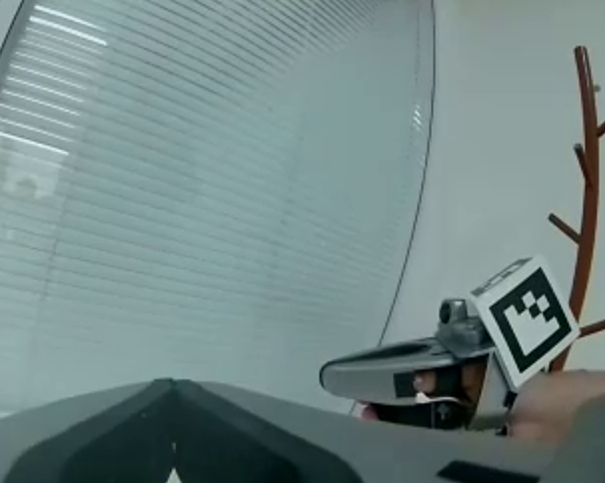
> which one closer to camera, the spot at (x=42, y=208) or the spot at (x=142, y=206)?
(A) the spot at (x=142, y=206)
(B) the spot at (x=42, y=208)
B
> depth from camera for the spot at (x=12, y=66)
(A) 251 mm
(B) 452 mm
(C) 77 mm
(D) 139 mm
A
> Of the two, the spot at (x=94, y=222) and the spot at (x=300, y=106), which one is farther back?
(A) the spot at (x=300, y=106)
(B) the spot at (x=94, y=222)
A
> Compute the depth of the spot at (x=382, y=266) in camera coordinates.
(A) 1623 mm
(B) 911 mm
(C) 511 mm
B
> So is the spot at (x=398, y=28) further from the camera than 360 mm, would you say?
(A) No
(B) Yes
B
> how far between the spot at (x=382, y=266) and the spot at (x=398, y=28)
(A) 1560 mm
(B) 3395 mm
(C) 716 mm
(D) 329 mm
C
